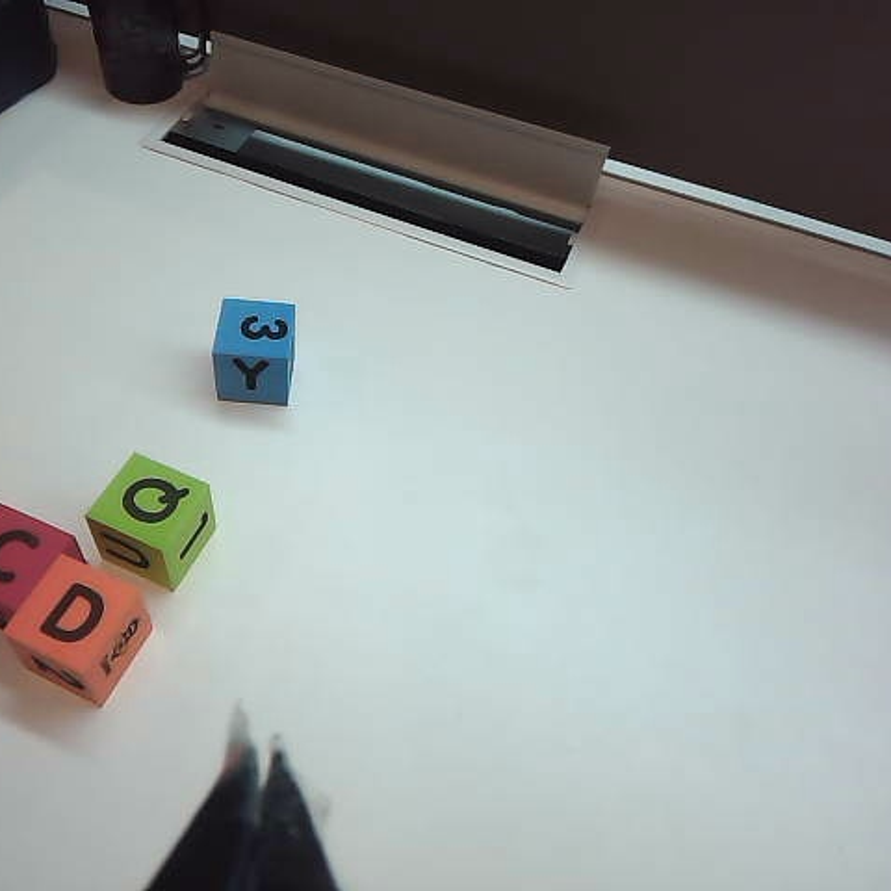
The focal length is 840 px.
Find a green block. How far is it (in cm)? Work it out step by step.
Location: (153, 520)
Edge pixels: (101, 494), (203, 544)
Size in pixels = √((203 − 101)² + (544 − 494)²) = 114 px
True size ≈ 6.7 cm
Distance from the camera = focal length × true size / size in pixels = 840 × 6.7 / 114 = 49.4 cm
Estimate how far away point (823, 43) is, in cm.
58.9
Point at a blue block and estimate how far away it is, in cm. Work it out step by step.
Location: (257, 329)
Edge pixels: (250, 402), (258, 302)
Size in pixels = √((258 − 250)² + (402 − 302)²) = 100 px
True size ≈ 6.8 cm
Distance from the camera = focal length × true size / size in pixels = 840 × 6.8 / 100 = 57.1 cm
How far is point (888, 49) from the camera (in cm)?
57.4
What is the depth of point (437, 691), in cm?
47.4
